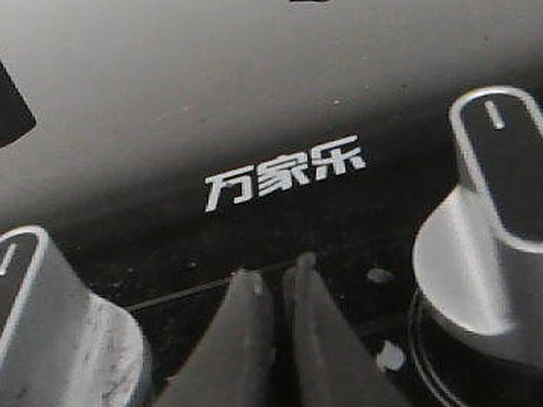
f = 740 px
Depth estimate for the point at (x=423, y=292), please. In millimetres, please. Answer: Maybe 134mm.
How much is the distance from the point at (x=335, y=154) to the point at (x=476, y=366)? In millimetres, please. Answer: Estimated: 78mm.
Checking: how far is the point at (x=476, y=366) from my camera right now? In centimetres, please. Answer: About 14.3cm from the camera.
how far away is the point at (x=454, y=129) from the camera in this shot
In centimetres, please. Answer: It's 13.2cm away.
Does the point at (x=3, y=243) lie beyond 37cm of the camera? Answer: nope
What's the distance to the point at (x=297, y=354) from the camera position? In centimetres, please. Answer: Close to 8.7cm.
